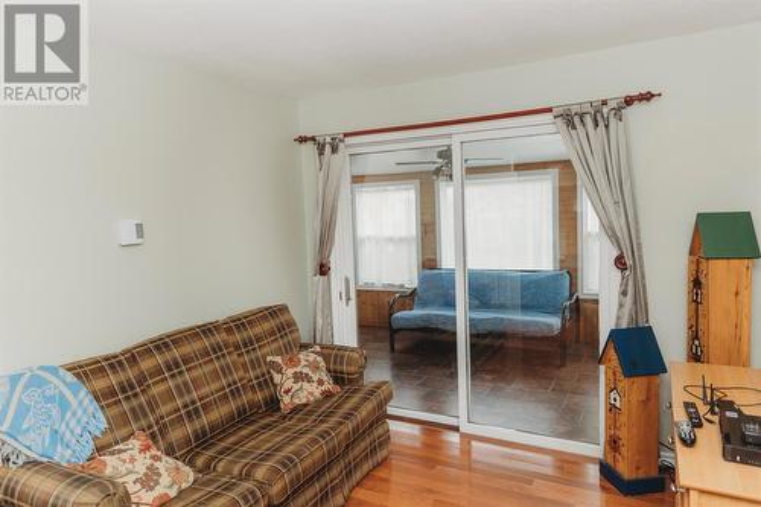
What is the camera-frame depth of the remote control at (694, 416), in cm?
193.8
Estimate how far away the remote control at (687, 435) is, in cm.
180.1
